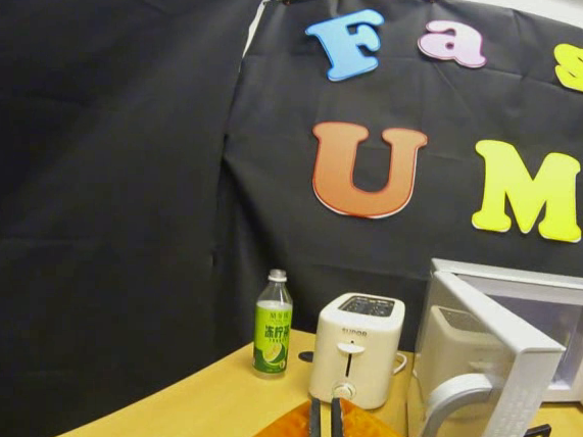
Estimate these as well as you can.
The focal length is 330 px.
Input: What's the distance from my viewpoint to pixel [152, 297]?
Options: 47cm | 72cm | 31cm | 20cm
Output: 72cm
Input: Which is closer to where the photo was taken from, pixel [390, 355] or pixel [485, 81]?
Options: pixel [485, 81] | pixel [390, 355]
Output: pixel [390, 355]
Input: Between pixel [86, 432] and pixel [203, 170], how far is it?
Options: 71cm | 34cm
Output: 71cm
Input: Am I right that pixel [86, 432] is closer to the camera than pixel [423, 105], or not?
Options: Yes | No
Output: Yes
Input: What's the distance from my viewpoint to pixel [319, 220]?
Options: 128cm | 84cm
Output: 84cm
